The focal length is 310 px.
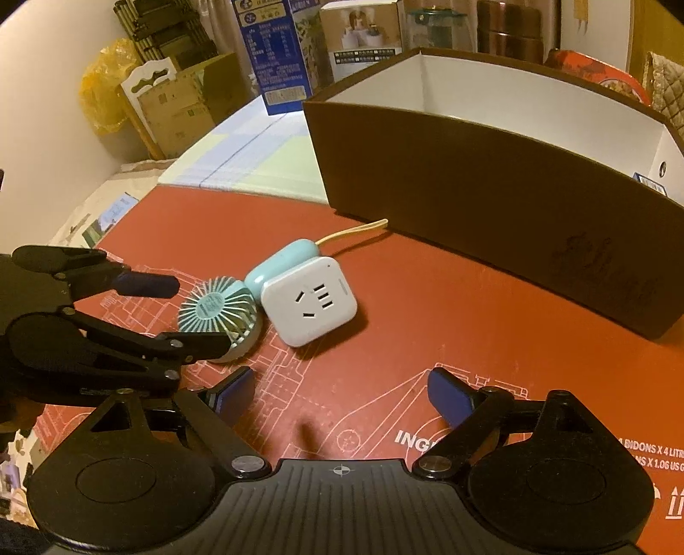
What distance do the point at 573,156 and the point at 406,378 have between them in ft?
0.568

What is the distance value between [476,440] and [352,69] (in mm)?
590

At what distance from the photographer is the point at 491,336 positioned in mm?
208

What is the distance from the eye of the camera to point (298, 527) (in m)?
0.041

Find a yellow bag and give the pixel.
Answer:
(102, 86)

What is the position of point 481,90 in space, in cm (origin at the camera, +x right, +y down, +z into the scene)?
(18.1, -26.4, 32.0)

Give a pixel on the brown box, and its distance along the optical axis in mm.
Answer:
(491,213), 201 mm

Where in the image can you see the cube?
(309,299)

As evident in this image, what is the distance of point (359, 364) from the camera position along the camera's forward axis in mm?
215

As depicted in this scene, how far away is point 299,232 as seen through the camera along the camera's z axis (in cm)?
30.7

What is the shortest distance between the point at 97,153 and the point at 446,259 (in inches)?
69.17

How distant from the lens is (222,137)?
0.495 meters

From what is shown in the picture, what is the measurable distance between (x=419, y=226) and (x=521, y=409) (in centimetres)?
20.0

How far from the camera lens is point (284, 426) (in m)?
0.196

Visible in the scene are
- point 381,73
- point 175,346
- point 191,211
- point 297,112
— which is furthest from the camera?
point 297,112

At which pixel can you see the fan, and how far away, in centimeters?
(214, 311), 21.9 centimeters

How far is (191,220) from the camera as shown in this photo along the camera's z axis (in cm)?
35.7

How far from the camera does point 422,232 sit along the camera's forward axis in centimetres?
26.2

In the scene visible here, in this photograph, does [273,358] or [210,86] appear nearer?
[273,358]

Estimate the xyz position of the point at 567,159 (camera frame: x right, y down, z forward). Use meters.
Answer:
(0.127, -0.076, 0.134)

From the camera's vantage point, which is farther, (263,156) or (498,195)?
(263,156)
